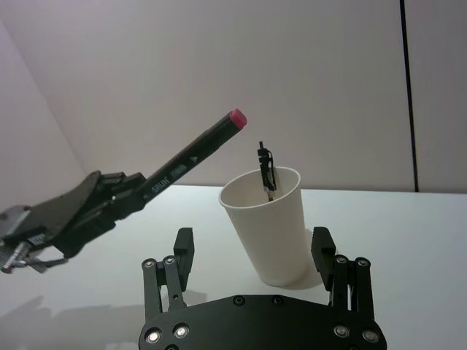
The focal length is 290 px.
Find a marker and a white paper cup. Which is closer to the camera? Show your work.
Marker: pixel (206, 144), depth ≈ 20.4 cm
White paper cup: pixel (270, 227), depth ≈ 27.6 cm
Comparison: 20.4 < 27.6
Closer to the camera: marker
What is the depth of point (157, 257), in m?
0.441
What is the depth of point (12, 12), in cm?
73.9
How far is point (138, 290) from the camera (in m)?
0.382
